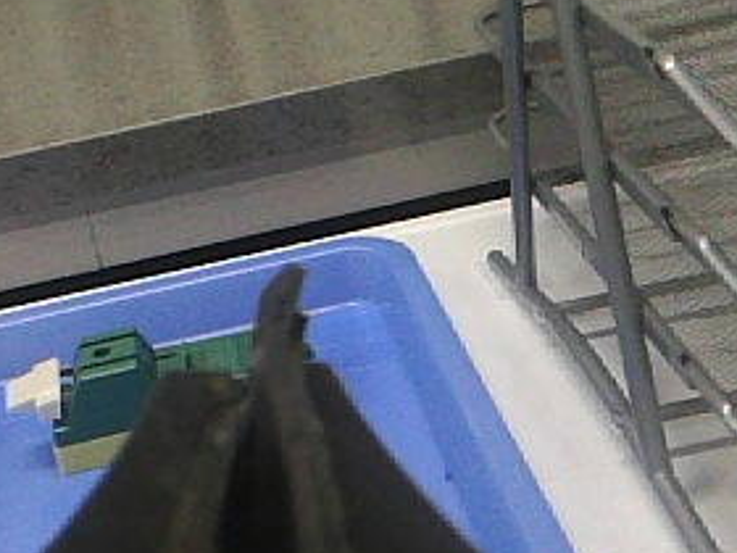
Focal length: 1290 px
Input: For this photo, is the spot at (314,64) or the spot at (19,333) closer to the camera?
Output: the spot at (19,333)
Input: How far away from the viewer does the spot at (585,356) sit (millimeters)? Roughly is fine.
Output: 591 mm
Input: Estimate the distance between the camera and the spot at (314,509). (Unit: millimeters) Roughly is fine.
Output: 93 mm
Input: What's the camera depth reading for the spot at (711,551) (millimeters)? Roughly is fine.
Output: 481 mm
Input: please estimate depth for the spot at (30,117)
(Unit: millimeters) Roughly is fine.
Output: 765 mm
